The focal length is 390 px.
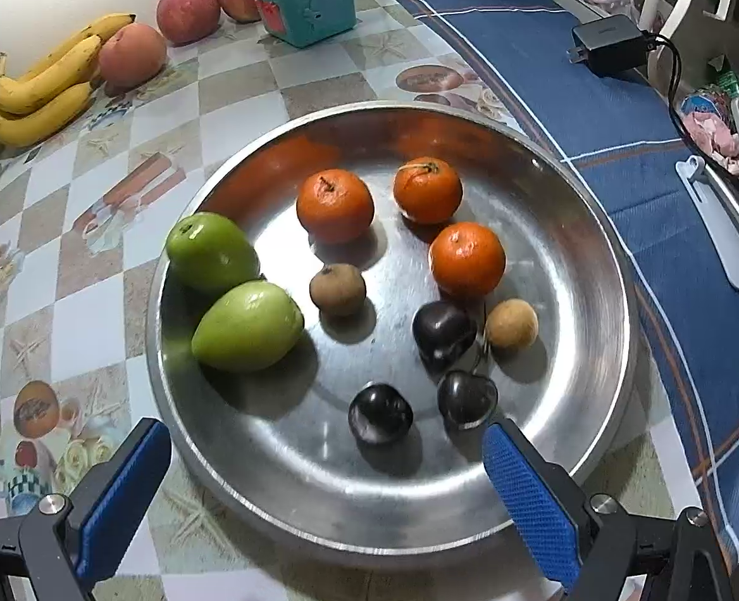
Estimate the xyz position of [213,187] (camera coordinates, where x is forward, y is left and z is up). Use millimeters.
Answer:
(194, 84, 63)

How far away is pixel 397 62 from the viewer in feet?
0.914

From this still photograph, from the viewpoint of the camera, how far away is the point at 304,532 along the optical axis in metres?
0.127

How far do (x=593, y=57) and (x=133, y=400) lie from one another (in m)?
0.445

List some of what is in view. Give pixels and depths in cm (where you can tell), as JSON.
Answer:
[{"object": "charger", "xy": [610, 46]}, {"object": "round steel tray", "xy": [598, 283], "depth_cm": 17.2}]

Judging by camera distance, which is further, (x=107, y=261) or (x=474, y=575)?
(x=107, y=261)

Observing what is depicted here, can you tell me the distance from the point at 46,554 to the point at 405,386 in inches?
6.21

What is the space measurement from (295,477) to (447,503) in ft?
0.226

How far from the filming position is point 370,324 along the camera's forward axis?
19.2cm

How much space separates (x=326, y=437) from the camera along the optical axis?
0.171 m

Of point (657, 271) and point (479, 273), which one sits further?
point (657, 271)

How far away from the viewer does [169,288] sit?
17.3 cm

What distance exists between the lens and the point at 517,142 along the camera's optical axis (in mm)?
195

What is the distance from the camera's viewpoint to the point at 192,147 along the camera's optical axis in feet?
0.821

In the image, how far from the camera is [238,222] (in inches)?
8.15

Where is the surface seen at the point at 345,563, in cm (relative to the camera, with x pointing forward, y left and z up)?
(12.1, 0.6, -9.8)

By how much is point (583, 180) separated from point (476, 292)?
0.434 feet

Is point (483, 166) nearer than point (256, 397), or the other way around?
point (256, 397)
